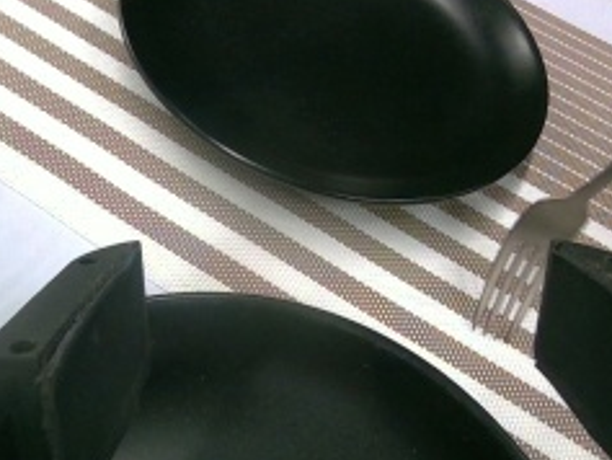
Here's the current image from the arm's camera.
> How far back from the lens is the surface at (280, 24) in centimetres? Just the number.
29.1
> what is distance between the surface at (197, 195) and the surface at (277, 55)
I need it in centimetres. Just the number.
9.1
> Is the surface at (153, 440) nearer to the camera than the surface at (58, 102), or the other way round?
surface at (153, 440)
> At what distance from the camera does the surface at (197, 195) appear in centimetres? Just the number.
23.3
